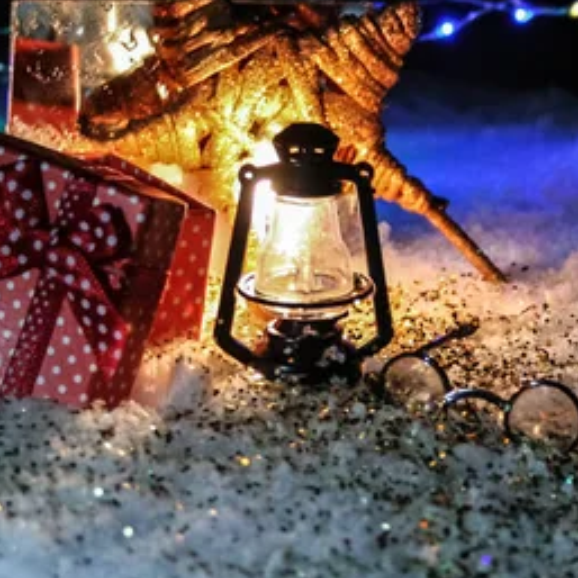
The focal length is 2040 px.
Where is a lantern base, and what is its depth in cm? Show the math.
Position in the image: (309, 351)
Edge pixels: (262, 345), (363, 358)
Size in the image = sqrt((363 - 262)**2 + (358 - 345)**2) = 102 px
Physical size ~ 5.2 cm
Distance = focal length * physical size / size in the image = 2040 * 5.2 / 102 = 104.0 cm
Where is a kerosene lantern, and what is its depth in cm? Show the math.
Position in the image: (304, 262)
Edge pixels: (302, 378), (309, 124)
Size in the image = sqrt((309 - 302)**2 + (378 - 124)**2) = 254 px
Physical size ~ 13.0 cm
Distance = focal length * physical size / size in the image = 2040 * 13.0 / 254 = 104.4 cm
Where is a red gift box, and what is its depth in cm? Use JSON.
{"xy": [25, 271], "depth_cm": 102.4}
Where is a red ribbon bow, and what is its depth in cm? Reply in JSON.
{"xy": [25, 248], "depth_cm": 102.4}
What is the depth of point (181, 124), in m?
1.130
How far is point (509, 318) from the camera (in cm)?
116.0
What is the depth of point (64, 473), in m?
0.955
